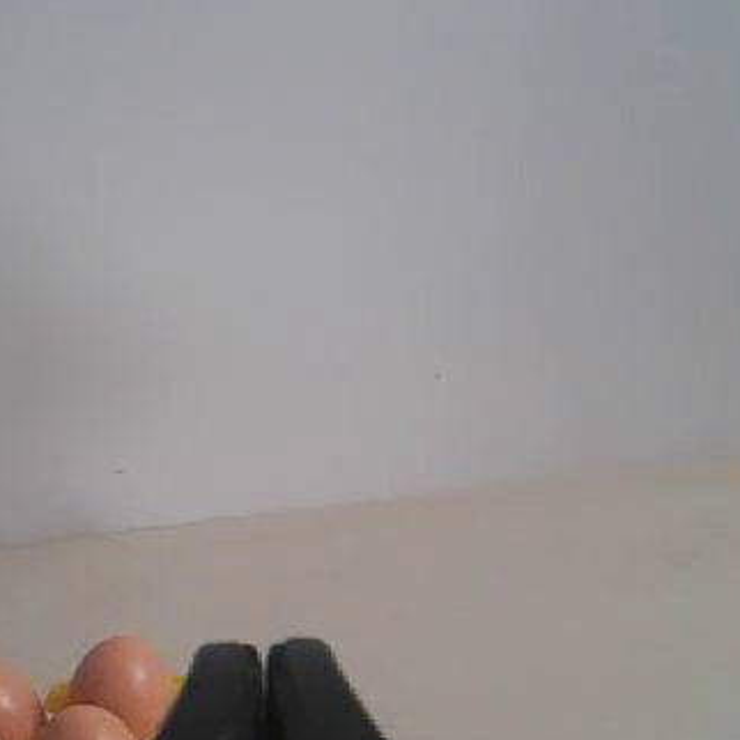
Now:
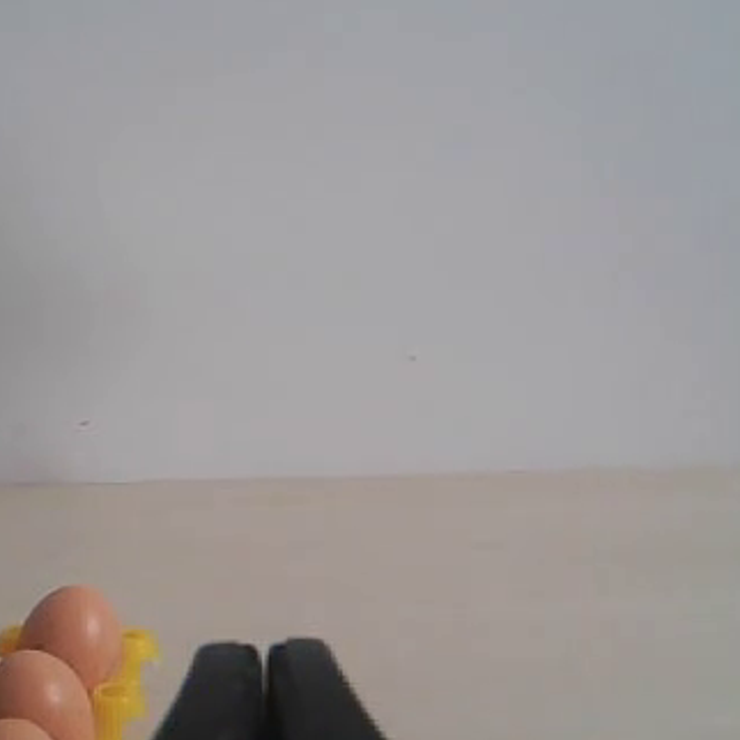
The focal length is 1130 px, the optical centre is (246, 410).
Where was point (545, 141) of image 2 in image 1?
[546, 151]
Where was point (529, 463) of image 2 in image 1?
[564, 471]
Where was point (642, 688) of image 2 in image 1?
[698, 689]
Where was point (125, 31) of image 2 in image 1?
[121, 87]
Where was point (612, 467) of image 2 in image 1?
[649, 468]
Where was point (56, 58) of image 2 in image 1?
[56, 120]
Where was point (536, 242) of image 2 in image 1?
[547, 251]
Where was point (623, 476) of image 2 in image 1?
[661, 476]
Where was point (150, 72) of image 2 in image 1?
[149, 124]
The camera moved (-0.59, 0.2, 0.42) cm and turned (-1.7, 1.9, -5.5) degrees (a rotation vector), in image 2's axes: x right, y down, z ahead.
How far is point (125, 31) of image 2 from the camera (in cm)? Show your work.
Same point in image 1: (121, 87)
Lens distortion: small
With the camera's turn undone = (121, 87) rotated by (1.7, -1.9, 5.5) degrees = (115, 37)
Parallax in x = 115 - 125 = -10 px
Pixels from centre = 115 - 246 = -131 px
Depth = (focal length * move right - pixels from centre * move ahead) / parallax = (1130 * (-0.59) - (-131) * 0.42) / (-10) = (-666.7 - (-55.02)) / (-10) = -611.68 / (-10) = 61.2 cm
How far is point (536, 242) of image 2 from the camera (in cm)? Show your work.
Same point in image 1: (547, 251)
Lens distortion: small
With the camera's turn undone = (547, 251) rotated by (1.7, -1.9, 5.5) degrees = (524, 246)
Parallax in x = 524 - 536 = -12 px
Pixels from centre = 524 - 246 = 278 px
Depth = (focal length * move right - pixels from centre * move ahead) / parallax = (1130 * (-0.59) - 278 * 0.42) / (-12) = (-666.7 - 116.76) / (-12) = -783.46 / (-12) = 65.3 cm
